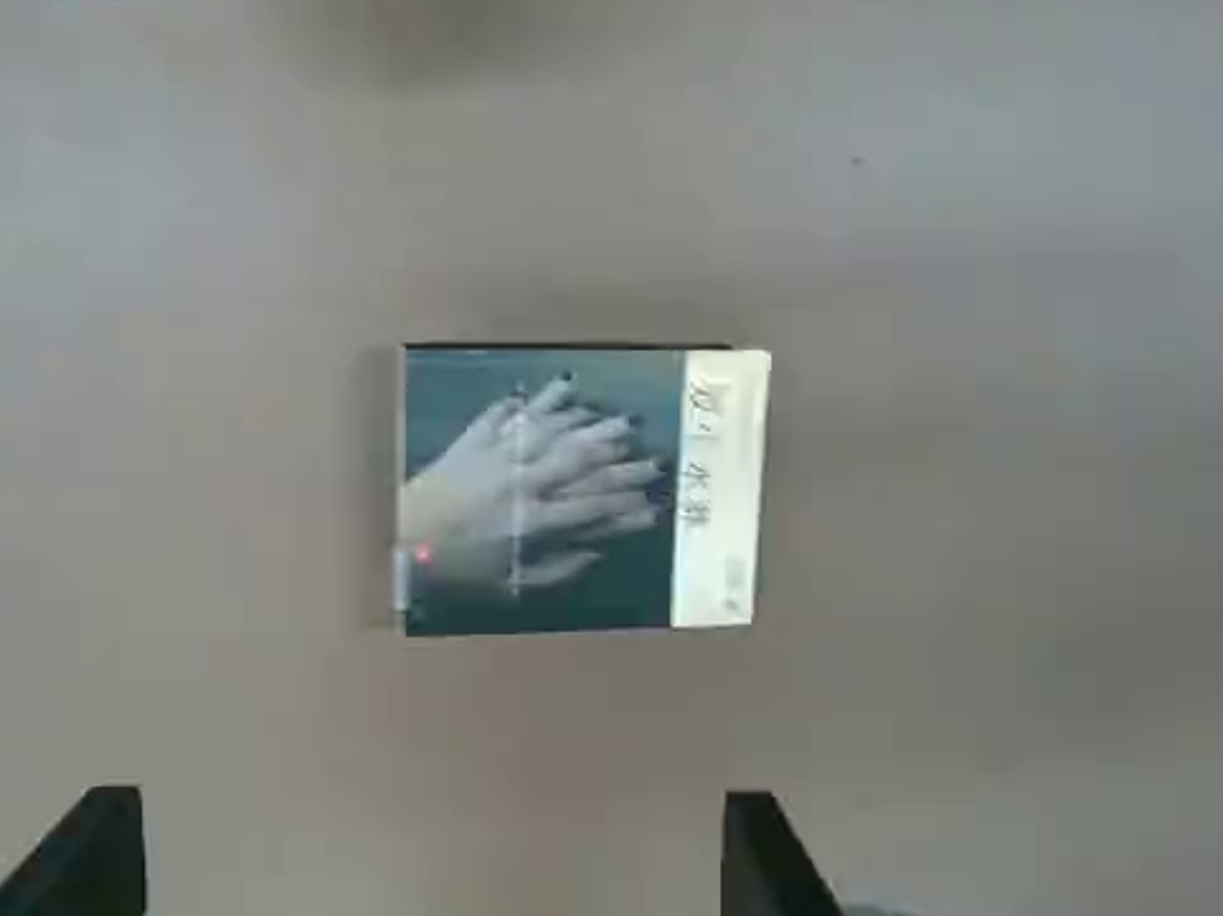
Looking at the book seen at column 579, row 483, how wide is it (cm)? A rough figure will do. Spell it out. twenty-one centimetres
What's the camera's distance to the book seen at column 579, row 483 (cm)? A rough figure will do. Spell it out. fifty-six centimetres
